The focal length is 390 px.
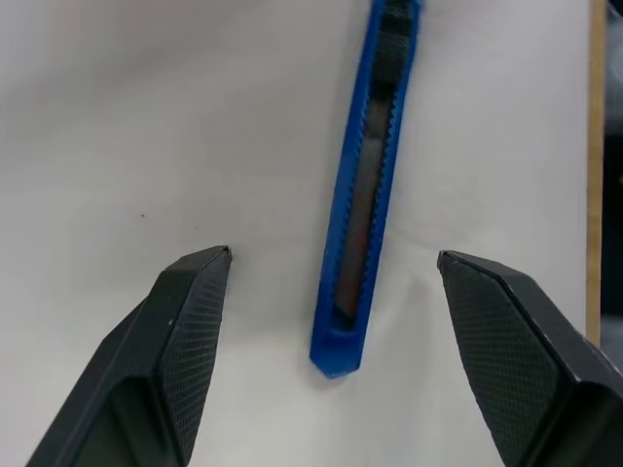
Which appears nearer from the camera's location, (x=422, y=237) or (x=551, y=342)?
(x=551, y=342)

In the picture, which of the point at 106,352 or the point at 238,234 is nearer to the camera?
the point at 106,352

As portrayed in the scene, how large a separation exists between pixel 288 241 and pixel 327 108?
39 mm

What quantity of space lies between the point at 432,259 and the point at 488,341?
0.119ft

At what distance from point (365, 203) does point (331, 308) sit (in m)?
0.029

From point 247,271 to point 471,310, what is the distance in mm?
56

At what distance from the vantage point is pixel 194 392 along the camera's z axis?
2.85 inches

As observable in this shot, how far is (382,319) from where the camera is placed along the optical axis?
0.106 meters

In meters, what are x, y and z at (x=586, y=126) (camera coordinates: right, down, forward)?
(0.089, -0.035, 0.123)

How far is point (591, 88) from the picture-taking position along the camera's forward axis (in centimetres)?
12.4

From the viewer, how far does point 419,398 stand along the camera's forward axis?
10.6 centimetres

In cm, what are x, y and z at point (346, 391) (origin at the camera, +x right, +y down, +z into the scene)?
(0.9, 4.3, 10.5)

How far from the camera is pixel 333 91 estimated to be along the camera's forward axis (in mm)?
107

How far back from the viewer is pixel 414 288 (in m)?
0.108

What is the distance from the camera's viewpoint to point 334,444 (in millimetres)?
103

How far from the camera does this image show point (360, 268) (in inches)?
4.02

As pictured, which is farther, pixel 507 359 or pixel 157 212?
pixel 157 212

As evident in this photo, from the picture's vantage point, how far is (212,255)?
88mm

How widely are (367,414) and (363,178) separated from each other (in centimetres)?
6.5

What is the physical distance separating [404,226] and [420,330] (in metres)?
0.030

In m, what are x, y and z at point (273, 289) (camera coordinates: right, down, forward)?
(-0.010, 0.015, 0.104)
